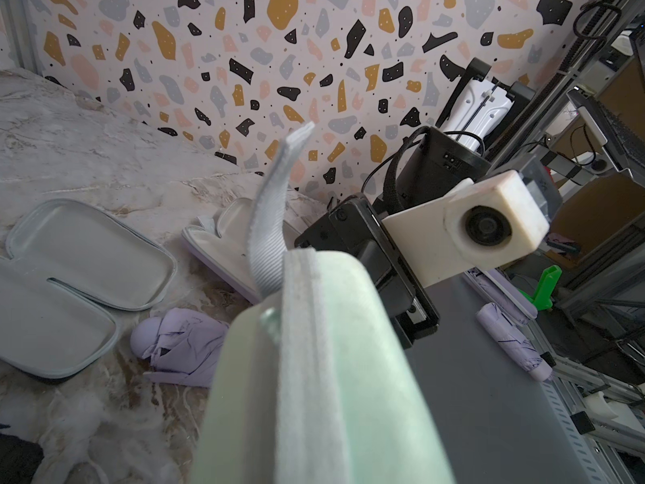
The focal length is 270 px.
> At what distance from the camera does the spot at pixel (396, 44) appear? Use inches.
22.1 in
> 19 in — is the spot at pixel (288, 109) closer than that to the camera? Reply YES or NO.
NO
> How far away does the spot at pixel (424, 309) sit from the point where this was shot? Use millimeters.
187 mm
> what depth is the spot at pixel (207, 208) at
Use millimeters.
494 mm
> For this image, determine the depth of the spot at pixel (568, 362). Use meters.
0.636 m
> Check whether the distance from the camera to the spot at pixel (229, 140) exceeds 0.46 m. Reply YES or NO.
YES
